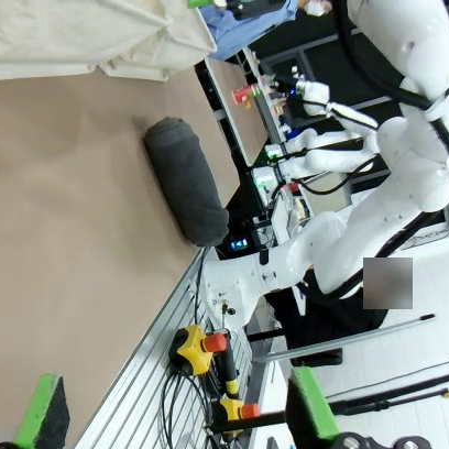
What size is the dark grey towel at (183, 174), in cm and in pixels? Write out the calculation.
Real span ≈ 21.2 cm
Edges: (162, 120), (212, 246)
Apparent span = sqrt((212 - 162)^2 + (246 - 120)^2) = 136 px
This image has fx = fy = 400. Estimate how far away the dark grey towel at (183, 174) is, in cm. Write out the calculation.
Depth = focal length * real span / apparent span = 400 * 21.2 / 136 = 62.4 cm
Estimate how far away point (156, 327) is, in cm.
78.8
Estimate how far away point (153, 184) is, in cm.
59.0
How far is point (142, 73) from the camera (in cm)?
63.6
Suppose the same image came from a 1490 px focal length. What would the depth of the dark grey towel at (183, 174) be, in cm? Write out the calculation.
Depth = focal length * real span / apparent span = 1490 * 21.2 / 136 = 232.3 cm
